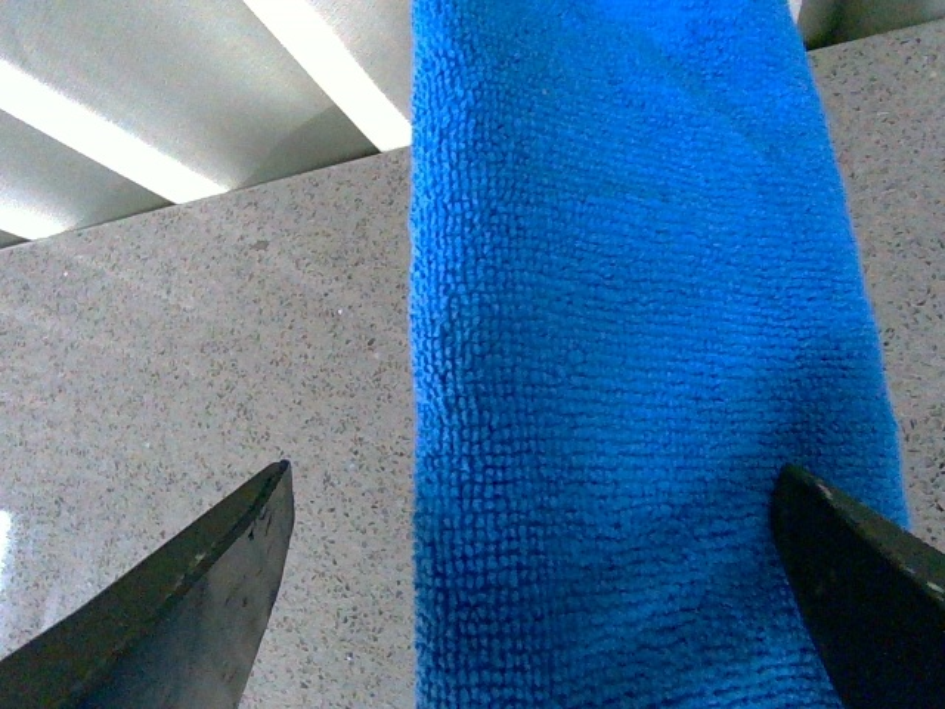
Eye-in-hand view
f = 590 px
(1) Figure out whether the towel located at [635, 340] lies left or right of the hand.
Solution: From what I can see, right.
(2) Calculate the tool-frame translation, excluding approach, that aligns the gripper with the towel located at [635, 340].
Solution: The gripper should go 0.019 metres right and 0.022 metres up.
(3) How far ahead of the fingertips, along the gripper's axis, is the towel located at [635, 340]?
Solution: The towel located at [635, 340] is 0.012 metres ahead.
